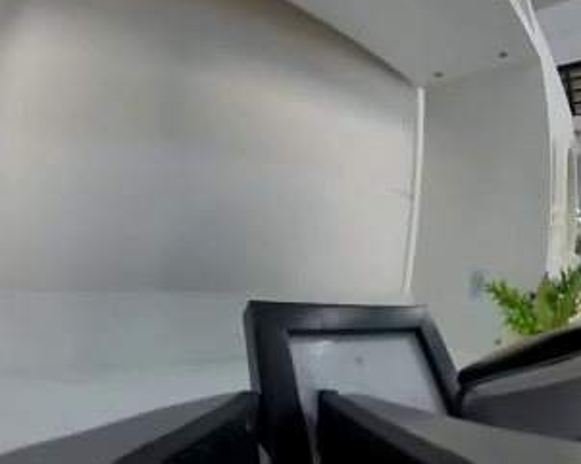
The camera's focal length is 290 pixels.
**Question:** Would you say point (470, 87) sits under 900 mm away from the camera?
**Answer:** Yep.

**Question:** Depth of point (443, 409) from the viewer in millimetres? No need to be exact. Digits only.
**Answer:** 121

**Question:** the depth at point (431, 332) in millimetres? No need to be exact. Digits only.
**Answer:** 136

**Question:** Ranking point (156, 335) and point (237, 68) by distance from the camera, which comes out farther?
**Answer:** point (237, 68)

